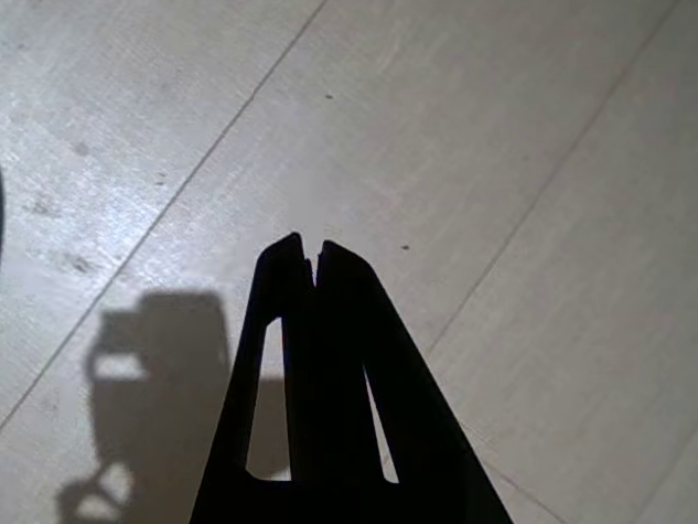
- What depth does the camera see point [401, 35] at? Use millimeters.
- ~480 millimetres.
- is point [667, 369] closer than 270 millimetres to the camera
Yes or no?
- No.
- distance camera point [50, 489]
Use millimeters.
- ~412 millimetres.
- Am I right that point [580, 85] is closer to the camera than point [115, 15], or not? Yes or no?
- No.
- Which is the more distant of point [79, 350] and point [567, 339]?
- Point [567, 339].
